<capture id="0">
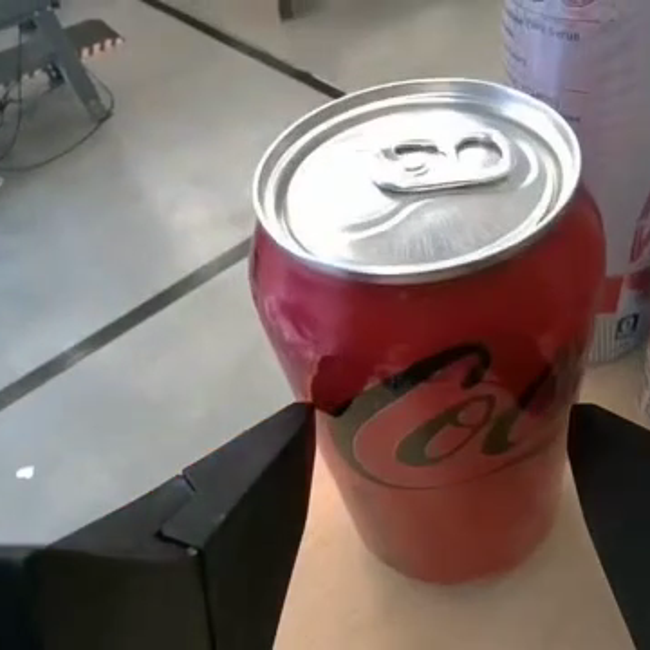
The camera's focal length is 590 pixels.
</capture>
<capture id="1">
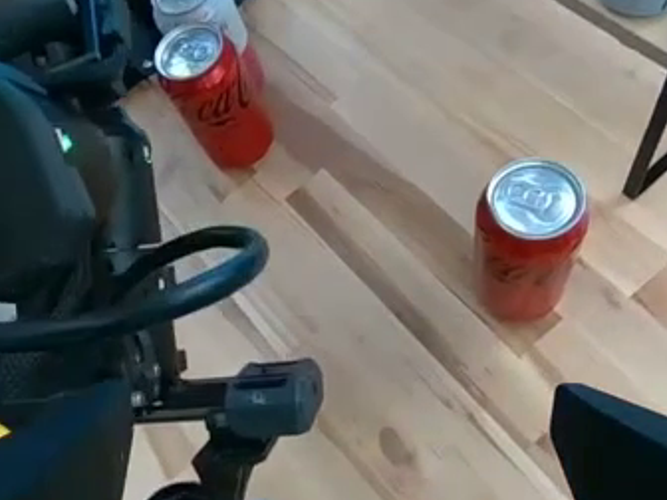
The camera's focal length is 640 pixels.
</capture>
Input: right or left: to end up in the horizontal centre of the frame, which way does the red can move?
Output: left
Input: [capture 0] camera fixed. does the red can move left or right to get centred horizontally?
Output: left
